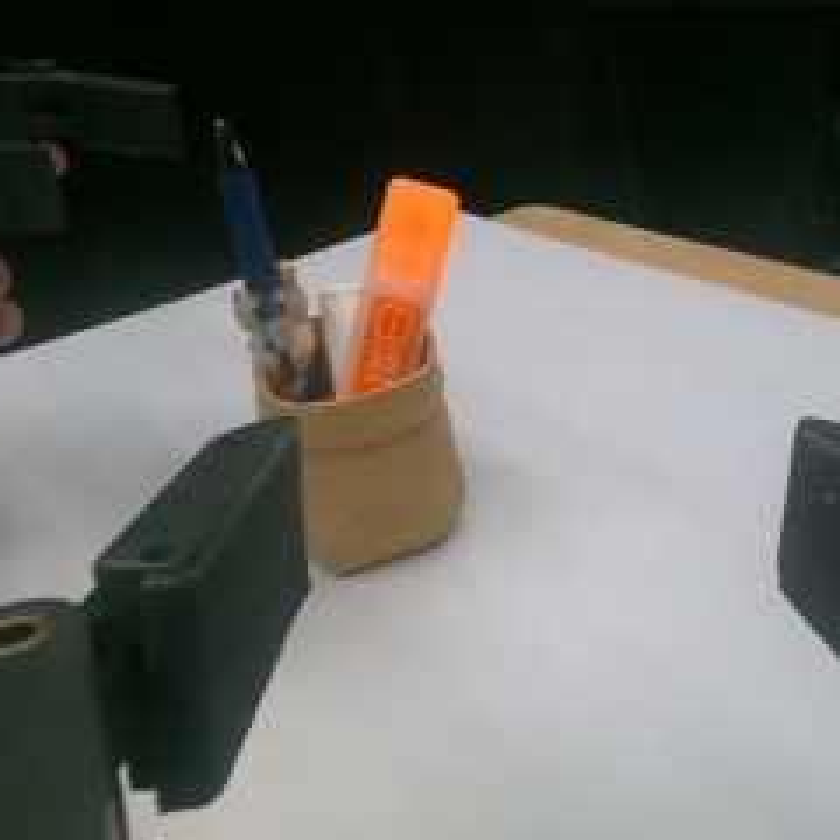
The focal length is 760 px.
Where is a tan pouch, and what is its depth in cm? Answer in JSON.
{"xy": [383, 463], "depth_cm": 26.4}
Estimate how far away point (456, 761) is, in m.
0.220
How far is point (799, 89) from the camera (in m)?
1.423
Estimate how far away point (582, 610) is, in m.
0.265
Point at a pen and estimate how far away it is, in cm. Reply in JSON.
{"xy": [236, 180], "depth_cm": 23.5}
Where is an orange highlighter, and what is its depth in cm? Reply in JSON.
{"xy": [418, 215], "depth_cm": 27.2}
